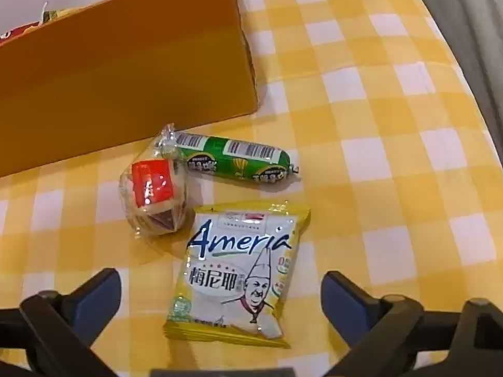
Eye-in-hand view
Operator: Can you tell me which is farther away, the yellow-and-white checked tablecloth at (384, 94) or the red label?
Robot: yellow-and-white checked tablecloth
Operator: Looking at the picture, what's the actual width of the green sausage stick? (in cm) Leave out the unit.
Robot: 2.4
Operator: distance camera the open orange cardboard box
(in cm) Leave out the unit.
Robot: 23.2
